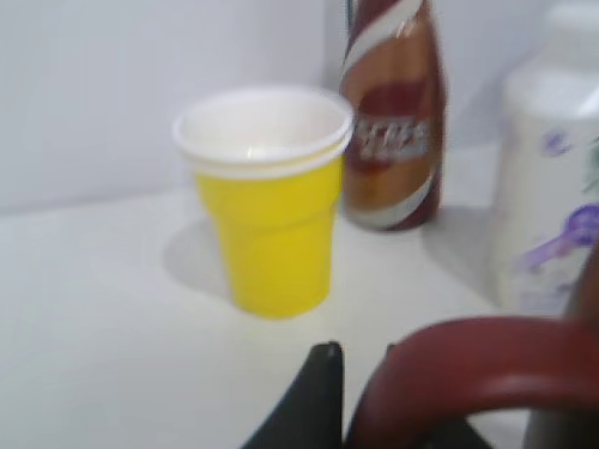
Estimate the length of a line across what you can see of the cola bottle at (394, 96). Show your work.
Real size ≈ 4.8 cm
Edges: (345, 96), (445, 96)
Apparent size = 445 - 345 = 100 px
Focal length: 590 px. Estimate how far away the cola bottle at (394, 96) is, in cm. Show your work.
Depth = focal length × real size / apparent size = 590 × 4.8 / 100 = 28.3 cm
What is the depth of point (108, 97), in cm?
32.9
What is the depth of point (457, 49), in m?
0.376
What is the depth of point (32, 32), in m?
0.303
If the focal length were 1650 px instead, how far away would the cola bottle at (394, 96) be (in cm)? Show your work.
Depth = focal length × real size / apparent size = 1650 × 4.8 / 100 = 79.2 cm
